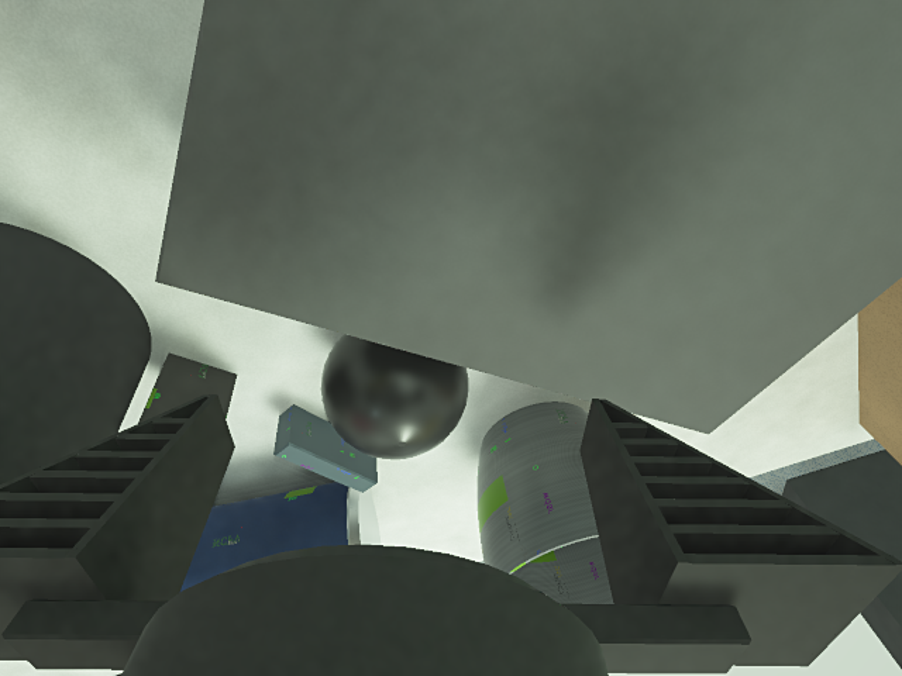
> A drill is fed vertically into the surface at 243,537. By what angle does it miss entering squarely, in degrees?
86°
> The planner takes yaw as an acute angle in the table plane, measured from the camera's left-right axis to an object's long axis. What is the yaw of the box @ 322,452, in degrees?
50°
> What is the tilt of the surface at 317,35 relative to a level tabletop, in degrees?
0°
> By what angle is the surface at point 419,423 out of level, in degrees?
22°
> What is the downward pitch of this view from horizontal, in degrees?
48°
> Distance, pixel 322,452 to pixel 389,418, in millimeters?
76 millimetres
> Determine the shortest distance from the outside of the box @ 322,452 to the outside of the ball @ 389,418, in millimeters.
31 millimetres
